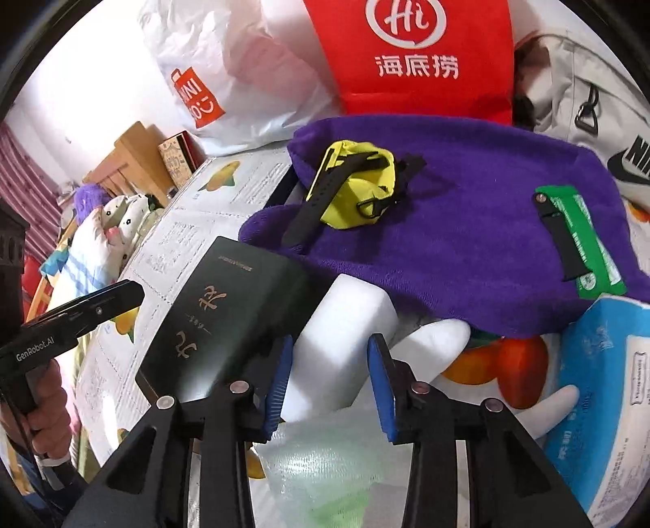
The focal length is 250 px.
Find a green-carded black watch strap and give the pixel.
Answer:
(576, 243)

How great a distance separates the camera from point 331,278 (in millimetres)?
149

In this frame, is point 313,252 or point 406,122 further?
point 406,122

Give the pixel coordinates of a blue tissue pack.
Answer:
(601, 398)

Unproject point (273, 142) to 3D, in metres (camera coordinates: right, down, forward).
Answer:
(-0.087, -0.206, 0.338)

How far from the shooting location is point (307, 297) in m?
0.143

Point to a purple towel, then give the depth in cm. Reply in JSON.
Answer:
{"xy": [466, 243], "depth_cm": 16.9}

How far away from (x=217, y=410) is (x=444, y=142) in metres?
0.293

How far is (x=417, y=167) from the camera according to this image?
17.6 centimetres

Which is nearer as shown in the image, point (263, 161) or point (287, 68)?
point (287, 68)

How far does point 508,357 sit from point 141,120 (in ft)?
3.477

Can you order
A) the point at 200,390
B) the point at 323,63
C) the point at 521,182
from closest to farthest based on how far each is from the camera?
the point at 200,390, the point at 521,182, the point at 323,63

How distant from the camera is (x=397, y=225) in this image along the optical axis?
193 millimetres

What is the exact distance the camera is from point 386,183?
0.645ft

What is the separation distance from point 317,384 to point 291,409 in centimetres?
1.8

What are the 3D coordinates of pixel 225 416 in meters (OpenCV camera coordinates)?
(-0.031, 0.042, 0.061)

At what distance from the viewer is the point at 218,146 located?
13.80 inches

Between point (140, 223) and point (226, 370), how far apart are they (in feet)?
3.651

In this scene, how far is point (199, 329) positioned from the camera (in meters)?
0.123

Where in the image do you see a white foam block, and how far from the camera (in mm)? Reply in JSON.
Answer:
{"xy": [345, 345], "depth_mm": 112}

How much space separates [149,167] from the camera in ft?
2.044
